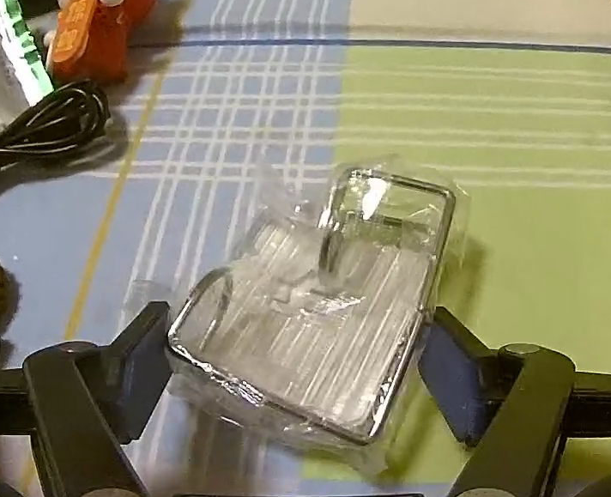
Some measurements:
how far away is the spot at [541, 205] from the camera in this shot
Use meters. No need to be exact. -> 0.20 metres
Along the viewing direction, how far away is the spot at [31, 482]? Use meters. No need to be exact. -> 0.15 metres
how far apart the spot at [499, 188] and the spot at [74, 53]
Use meters. No need to be exact. -> 0.16 metres
Estimate depth: the spot at [269, 409]. Use meters. No need to be exact. -> 0.12 metres
